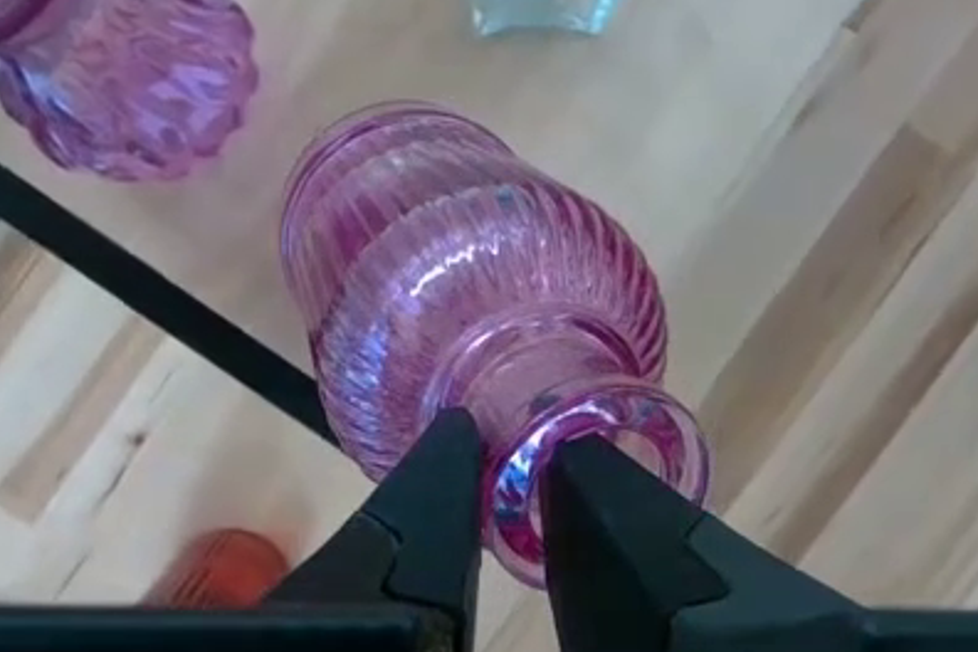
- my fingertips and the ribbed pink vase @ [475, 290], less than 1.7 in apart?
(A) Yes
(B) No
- (A)
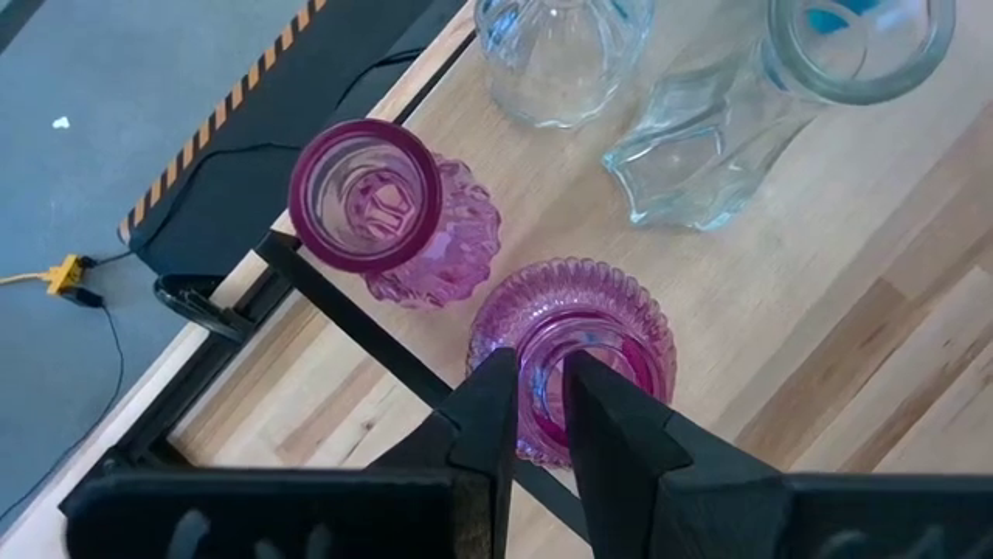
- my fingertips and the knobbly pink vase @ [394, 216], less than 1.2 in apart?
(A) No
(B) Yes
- (A)
